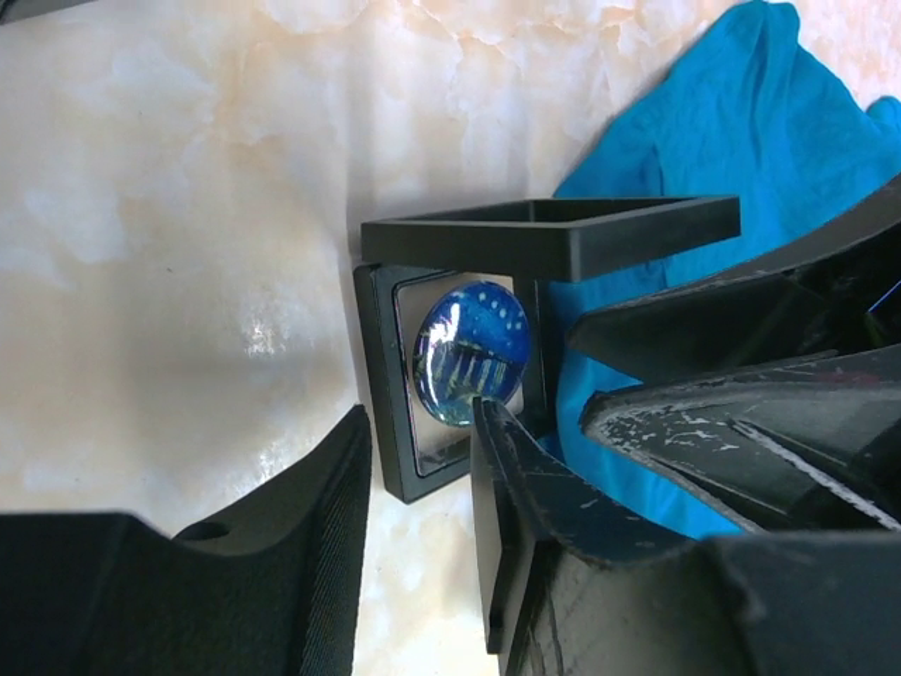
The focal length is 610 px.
how far sideways is the tiny dark blue round brooch at 473,334 from the tool tip
(in centimeters)
1.3 cm to the right
How far forward of the tool tip is the tiny dark blue round brooch at 473,334, along the tool axis in centimeters?
3.3 cm
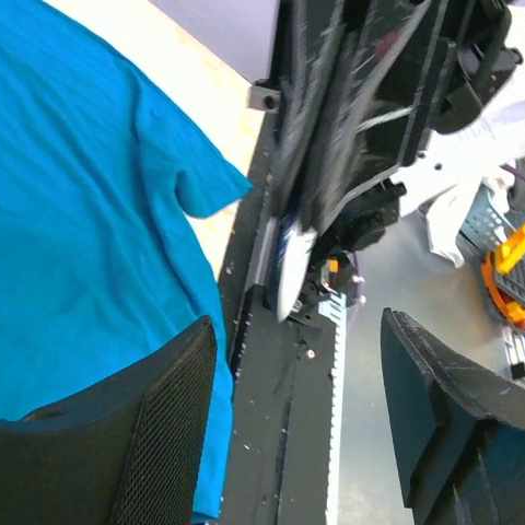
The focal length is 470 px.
how far sideways is the clothing at 24,164 from the tool tip
(in centimeters)
22.7 cm to the left
How far forward of the tool tip is the clothing at 24,164, along the tool axis in centimeters?
22.4 cm
